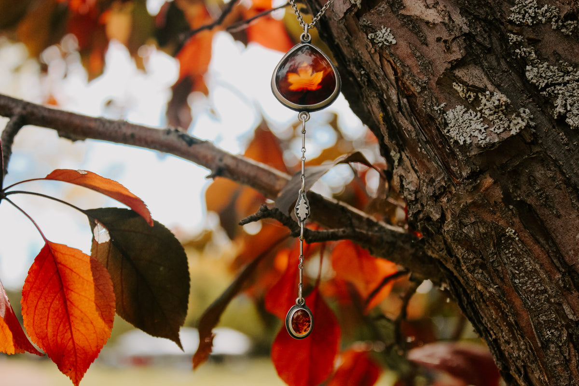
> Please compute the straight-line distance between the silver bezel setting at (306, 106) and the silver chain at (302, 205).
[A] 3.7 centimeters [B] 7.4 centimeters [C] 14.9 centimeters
A
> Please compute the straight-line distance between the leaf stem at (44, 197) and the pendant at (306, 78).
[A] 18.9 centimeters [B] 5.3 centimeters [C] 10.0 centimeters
C
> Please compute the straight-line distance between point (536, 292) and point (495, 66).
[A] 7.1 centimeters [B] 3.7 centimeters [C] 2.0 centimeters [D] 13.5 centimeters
A
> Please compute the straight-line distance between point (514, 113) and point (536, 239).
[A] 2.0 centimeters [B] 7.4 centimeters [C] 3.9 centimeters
C
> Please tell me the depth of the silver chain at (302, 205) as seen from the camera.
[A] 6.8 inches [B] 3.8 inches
A
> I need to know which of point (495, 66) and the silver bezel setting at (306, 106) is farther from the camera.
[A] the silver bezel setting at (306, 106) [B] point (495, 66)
A
